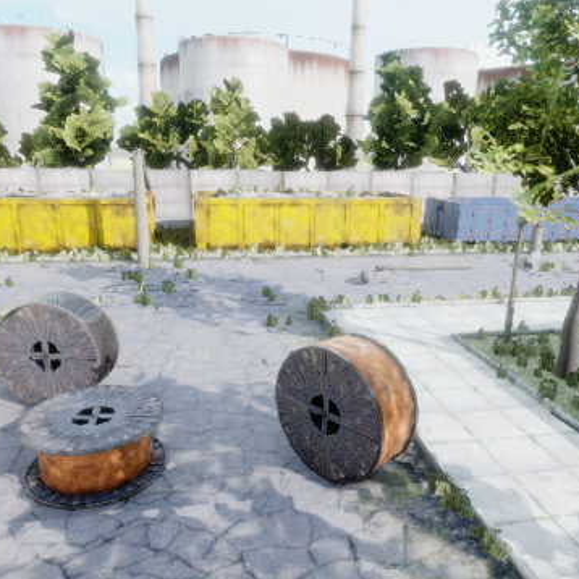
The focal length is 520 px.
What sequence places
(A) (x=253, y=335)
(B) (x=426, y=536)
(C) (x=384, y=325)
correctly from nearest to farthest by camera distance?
(B) (x=426, y=536) → (A) (x=253, y=335) → (C) (x=384, y=325)

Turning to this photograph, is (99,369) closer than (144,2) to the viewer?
Yes

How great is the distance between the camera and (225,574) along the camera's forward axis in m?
6.03

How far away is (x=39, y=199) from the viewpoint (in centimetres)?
2399

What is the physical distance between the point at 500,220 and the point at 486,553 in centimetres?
2497

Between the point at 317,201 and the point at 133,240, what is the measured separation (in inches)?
366

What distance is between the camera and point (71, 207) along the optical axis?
2437cm

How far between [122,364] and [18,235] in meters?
15.7

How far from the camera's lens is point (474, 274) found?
2177 centimetres

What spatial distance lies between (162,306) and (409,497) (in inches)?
438

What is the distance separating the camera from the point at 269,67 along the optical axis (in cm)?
5992

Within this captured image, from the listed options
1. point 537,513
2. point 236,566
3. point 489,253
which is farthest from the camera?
point 489,253

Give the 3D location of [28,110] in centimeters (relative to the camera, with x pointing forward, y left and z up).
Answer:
(5594, 2801, 1918)

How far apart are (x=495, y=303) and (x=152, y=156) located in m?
25.4

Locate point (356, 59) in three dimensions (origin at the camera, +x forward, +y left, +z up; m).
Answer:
(59.92, -7.78, 26.59)

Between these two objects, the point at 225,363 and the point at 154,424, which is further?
the point at 225,363

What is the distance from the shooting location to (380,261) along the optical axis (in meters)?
24.2

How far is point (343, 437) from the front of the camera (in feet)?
24.4

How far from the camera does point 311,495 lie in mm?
7454

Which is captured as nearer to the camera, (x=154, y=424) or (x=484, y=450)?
(x=154, y=424)

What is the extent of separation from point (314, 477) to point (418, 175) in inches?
1164

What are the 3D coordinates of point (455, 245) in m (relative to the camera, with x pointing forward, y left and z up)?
(27.03, -8.68, 2.32)

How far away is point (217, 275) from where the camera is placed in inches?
822
